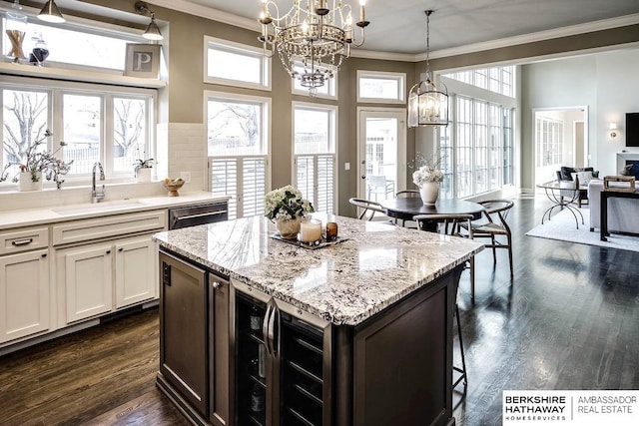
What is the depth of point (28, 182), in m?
3.434
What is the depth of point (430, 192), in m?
4.465
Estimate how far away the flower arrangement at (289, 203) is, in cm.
230.5
